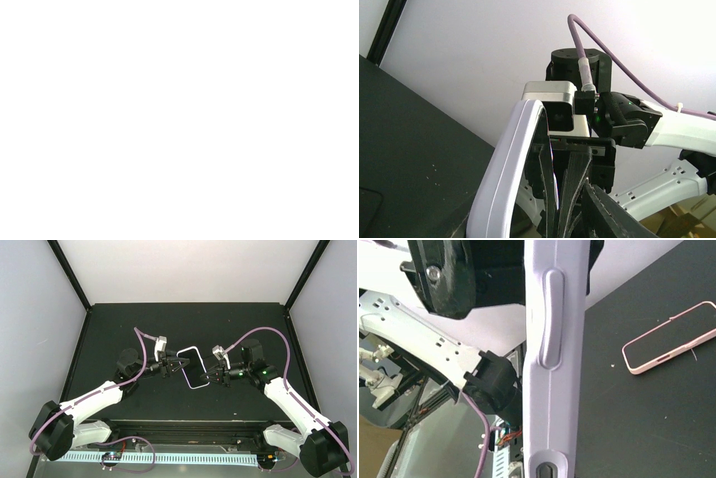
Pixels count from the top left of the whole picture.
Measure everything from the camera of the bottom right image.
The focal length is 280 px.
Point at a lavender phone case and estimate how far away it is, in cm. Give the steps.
Pixel: (555, 405)
Edges: (523, 395), (579, 397)
Apparent size = √((579 − 523)² + (397 − 395)²) = 56 px
True size ≈ 1.2 cm
Distance from the camera = focal length × true size ÷ apparent size = 280 × 1.2 ÷ 56 = 6.0 cm
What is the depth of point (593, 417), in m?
0.444
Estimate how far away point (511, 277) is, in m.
0.158
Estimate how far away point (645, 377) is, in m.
0.426
